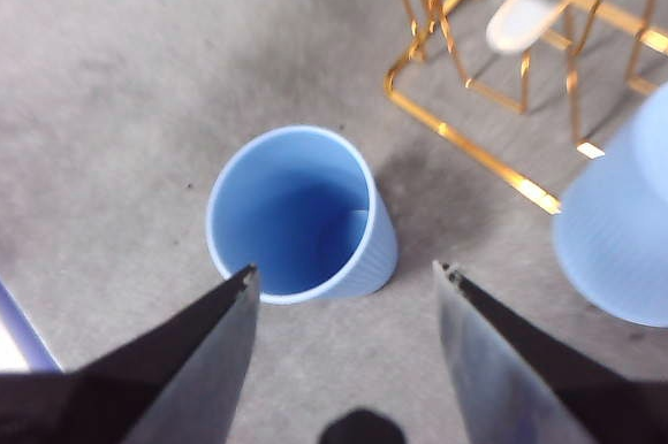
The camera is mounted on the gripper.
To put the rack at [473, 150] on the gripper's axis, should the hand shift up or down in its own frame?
Down

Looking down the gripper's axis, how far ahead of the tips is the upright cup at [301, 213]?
Approximately 180 mm

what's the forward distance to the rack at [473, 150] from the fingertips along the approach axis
Approximately 207 mm

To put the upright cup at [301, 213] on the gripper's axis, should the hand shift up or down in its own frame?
Down

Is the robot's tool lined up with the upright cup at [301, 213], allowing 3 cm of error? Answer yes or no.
No

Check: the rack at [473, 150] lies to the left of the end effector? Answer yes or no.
No

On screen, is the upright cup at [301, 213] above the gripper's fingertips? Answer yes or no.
Yes

